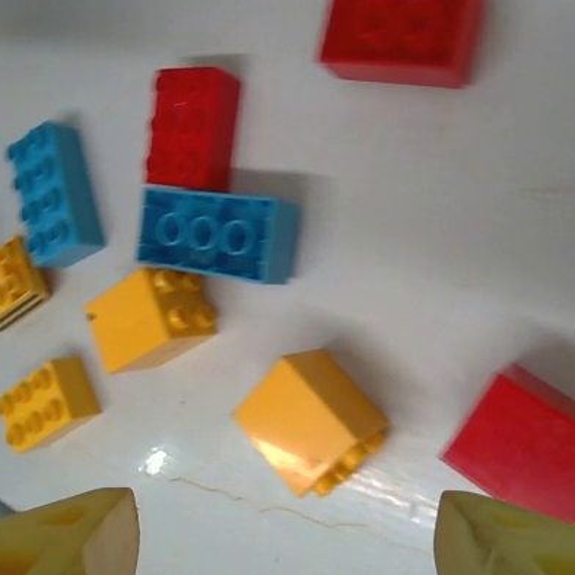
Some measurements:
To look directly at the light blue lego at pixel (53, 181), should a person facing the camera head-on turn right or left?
Right
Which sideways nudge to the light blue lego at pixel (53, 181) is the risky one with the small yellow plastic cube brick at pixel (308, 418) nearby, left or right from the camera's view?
Right
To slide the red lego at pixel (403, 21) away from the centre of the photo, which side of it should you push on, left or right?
Left
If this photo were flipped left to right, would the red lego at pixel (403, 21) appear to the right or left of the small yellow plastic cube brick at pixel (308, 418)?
Left
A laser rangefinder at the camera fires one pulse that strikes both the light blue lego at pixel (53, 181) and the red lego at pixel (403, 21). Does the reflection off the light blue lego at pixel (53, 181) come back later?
Yes
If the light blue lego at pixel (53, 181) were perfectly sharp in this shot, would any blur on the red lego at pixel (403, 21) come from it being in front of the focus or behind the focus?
In front of the focus
